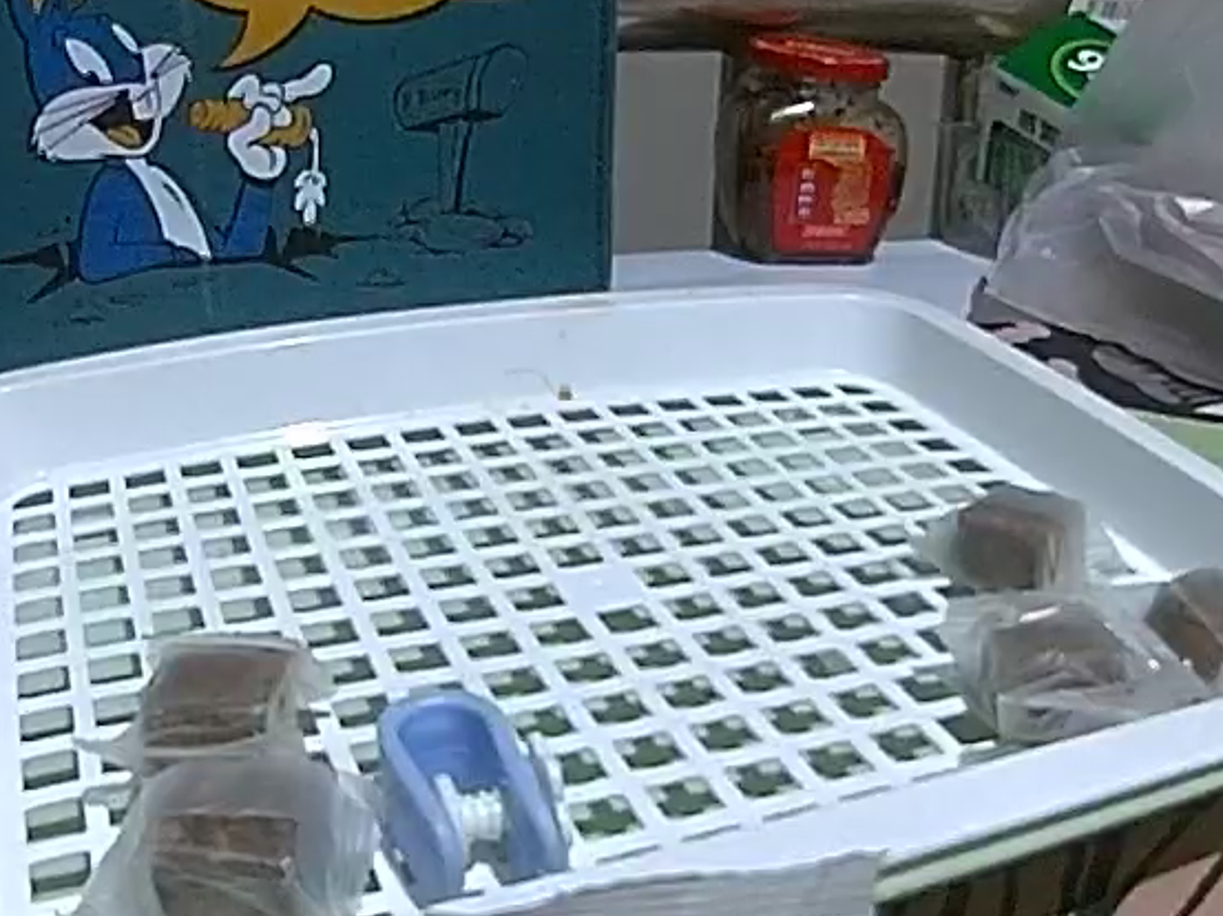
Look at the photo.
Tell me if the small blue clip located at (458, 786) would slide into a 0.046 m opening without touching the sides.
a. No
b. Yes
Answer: b.
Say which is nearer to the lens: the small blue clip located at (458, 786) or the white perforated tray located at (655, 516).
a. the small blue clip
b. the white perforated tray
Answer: a.
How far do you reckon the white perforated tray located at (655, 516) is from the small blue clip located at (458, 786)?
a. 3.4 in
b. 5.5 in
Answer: b.
